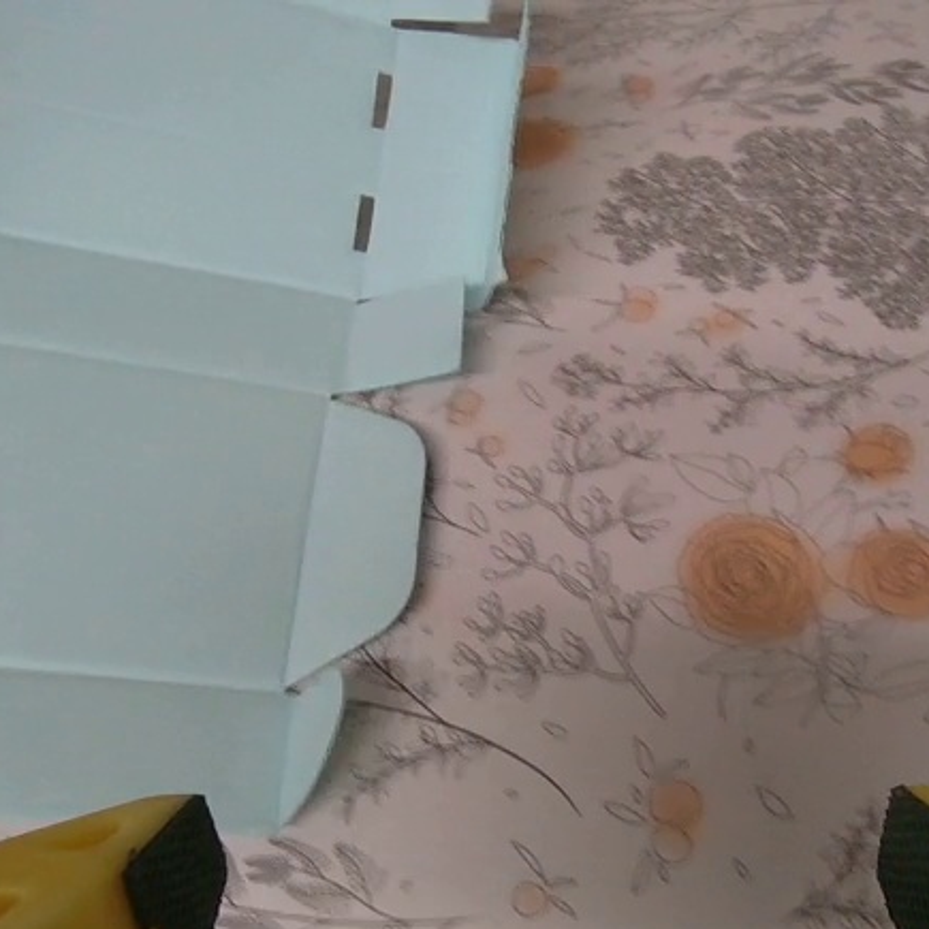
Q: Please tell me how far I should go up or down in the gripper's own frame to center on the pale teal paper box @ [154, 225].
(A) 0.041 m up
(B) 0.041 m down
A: A
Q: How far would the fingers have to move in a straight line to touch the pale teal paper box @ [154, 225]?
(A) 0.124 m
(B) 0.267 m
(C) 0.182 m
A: B
